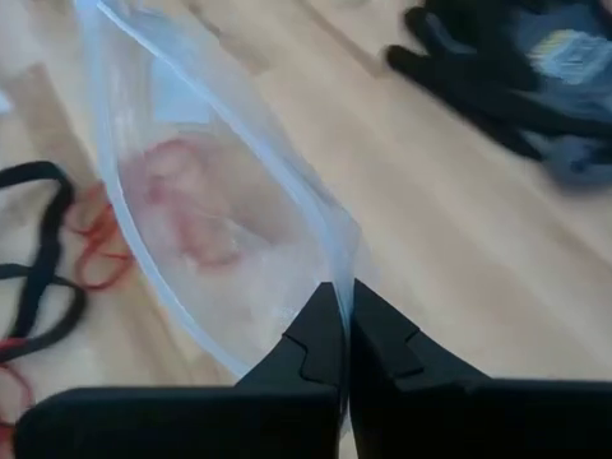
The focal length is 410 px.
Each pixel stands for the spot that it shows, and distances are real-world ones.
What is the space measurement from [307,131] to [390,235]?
9.6cm

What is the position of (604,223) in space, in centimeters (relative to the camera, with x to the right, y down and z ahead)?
(16.8, -0.3, 23.4)

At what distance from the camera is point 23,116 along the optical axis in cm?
33.1

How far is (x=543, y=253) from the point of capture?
0.756 ft

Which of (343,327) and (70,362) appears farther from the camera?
(70,362)

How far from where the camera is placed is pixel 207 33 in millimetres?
350

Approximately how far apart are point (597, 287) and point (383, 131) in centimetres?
15.3

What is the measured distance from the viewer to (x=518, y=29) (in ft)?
0.935

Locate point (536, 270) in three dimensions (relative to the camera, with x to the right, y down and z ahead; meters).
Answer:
(0.125, 0.023, 0.226)

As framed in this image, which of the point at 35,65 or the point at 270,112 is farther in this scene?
the point at 35,65

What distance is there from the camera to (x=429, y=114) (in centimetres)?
28.3

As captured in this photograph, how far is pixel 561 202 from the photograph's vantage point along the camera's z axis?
24.3 cm

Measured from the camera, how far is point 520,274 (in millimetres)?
226

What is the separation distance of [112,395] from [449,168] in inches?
10.07

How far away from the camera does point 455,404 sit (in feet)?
0.142

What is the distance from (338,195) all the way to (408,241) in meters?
0.052

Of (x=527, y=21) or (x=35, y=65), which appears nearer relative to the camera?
(x=527, y=21)
